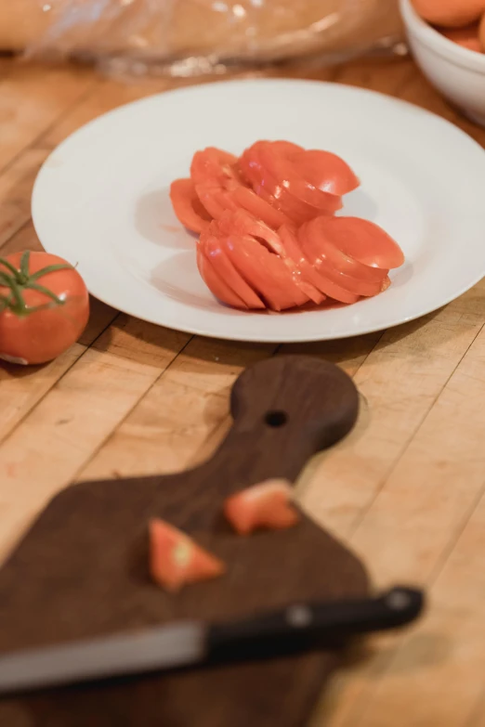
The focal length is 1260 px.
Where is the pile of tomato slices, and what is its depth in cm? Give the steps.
Pixel: (281, 228)
Edges: (174, 182), (387, 275)
Span in pixels = sqrt((387 - 174)**2 + (275 - 182)**2) = 232 px
Actual span ~ 13.6 cm
Distance = focal length * actual span / span in pixels = 1260 * 13.6 / 232 = 73.9 cm
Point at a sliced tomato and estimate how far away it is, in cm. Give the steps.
Pixel: (362, 241)
Edges: (321, 221), (403, 262)
Span in pixels = sqrt((403 - 321)**2 + (262 - 221)**2) = 92 px
Actual span ~ 5.3 cm
Distance = focal length * actual span / span in pixels = 1260 * 5.3 / 92 = 72.6 cm
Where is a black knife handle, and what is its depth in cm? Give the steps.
Pixel: (313, 626)
Edges: (207, 646), (423, 602)
Span in pixels = sqrt((423 - 207)**2 + (646 - 602)**2) = 220 px
Actual span ~ 9.9 cm
Distance = focal length * actual span / span in pixels = 1260 * 9.9 / 220 = 56.7 cm
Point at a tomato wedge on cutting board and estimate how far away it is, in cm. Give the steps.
Pixel: (178, 558)
Edges: (150, 538), (215, 577)
Span in pixels = sqrt((215 - 150)**2 + (577 - 538)**2) = 76 px
Actual span ~ 3.6 cm
Distance = focal length * actual span / span in pixels = 1260 * 3.6 / 76 = 59.7 cm
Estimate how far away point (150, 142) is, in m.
0.88
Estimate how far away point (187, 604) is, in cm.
58.7
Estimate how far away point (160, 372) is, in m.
0.74
